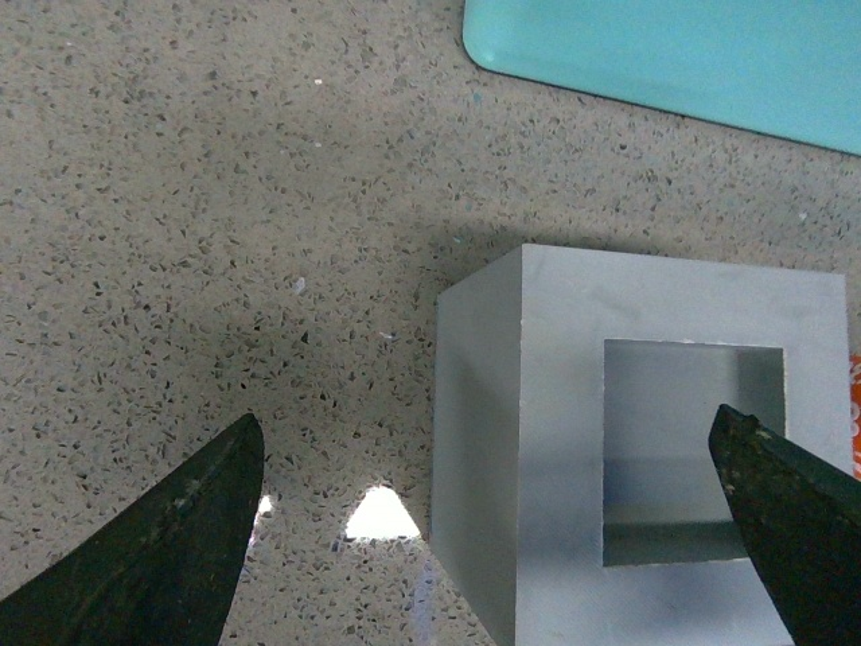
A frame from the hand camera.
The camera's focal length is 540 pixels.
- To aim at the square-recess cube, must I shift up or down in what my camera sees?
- The answer is down.
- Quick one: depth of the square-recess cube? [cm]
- It's about 11.3 centimetres away.
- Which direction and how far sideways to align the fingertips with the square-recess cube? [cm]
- I'd say 2.2 centimetres to the right.
